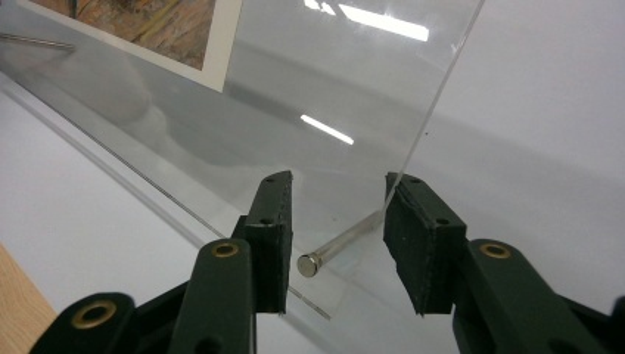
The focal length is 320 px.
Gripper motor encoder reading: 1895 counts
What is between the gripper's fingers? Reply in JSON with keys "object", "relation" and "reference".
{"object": "metal-tipped rod", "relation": "between", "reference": "gripper fingers"}
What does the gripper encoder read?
The gripper motor encoder reads 1895 counts.
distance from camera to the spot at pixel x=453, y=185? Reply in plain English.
The spot at pixel x=453, y=185 lies at roughly 169 millimetres from the camera.
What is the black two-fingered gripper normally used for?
grasping and holding objects
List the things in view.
black gripper fingers, clear sheet, metal pins, white-bordered picture, white surface
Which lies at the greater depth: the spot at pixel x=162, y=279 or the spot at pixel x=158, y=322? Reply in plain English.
When the spot at pixel x=162, y=279 and the spot at pixel x=158, y=322 are compared by camera distance, the farther is the spot at pixel x=162, y=279.
